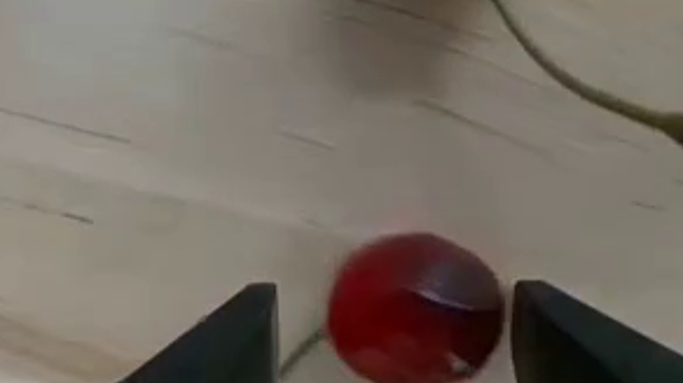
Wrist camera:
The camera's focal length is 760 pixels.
Is the red cherry at (417, 311) more than 4 centimetres from where the picture was taken? (yes/no)
yes

Compute the depth of the spot at pixel (670, 80) in camera coordinates.
approx. 9.9 centimetres

I'd like to know the distance between the red cherry at (417, 311) and the spot at pixel (667, 17).
approx. 4.9 centimetres

Work out how far the spot at pixel (237, 94) is from the spot at pixel (118, 17).
approx. 2.1 centimetres

Looking at this photo, is the spot at pixel (667, 17) or the spot at pixel (178, 197) farther from where the picture was taken?
the spot at pixel (178, 197)

How far is the spot at pixel (118, 17) from me, looking through this camera?
approx. 11.0 centimetres

The spot at pixel (394, 36) is how far from the camera?
approx. 10.3 centimetres

Please report the distance between the lens and the spot at pixel (237, 94).
approx. 11.0 centimetres

